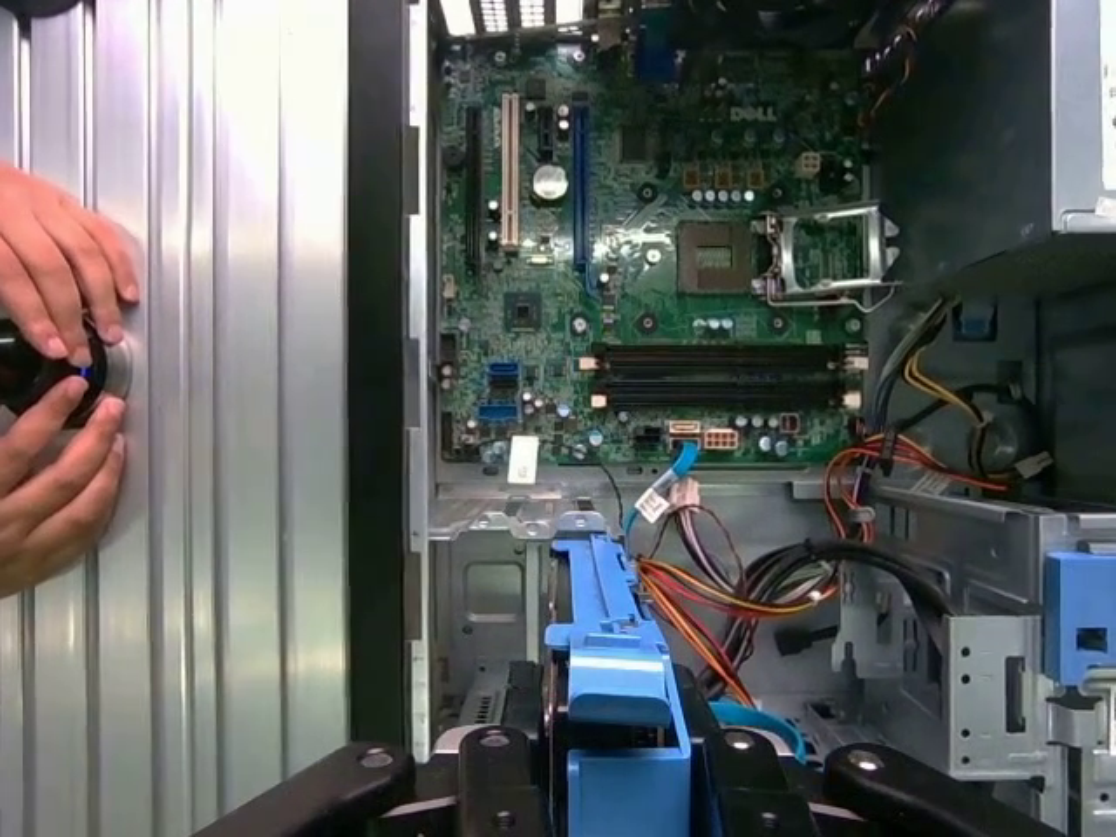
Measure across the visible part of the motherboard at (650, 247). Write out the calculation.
Actual size ≈ 22.7 cm
Endpoints: (647, 463), (653, 69)
Size in pixels = √((653 - 647)² + (463 - 69)²) = 394 px
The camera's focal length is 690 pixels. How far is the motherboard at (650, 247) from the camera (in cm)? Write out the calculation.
Depth = focal length × actual size / size in pixels = 690 × 22.7 / 394 = 39.8 cm
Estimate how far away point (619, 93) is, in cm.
39.6
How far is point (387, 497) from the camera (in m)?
0.24
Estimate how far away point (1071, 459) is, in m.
0.38
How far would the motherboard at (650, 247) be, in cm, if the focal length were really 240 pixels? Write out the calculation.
Depth = focal length × actual size / size in pixels = 240 × 22.7 / 394 = 13.8 cm
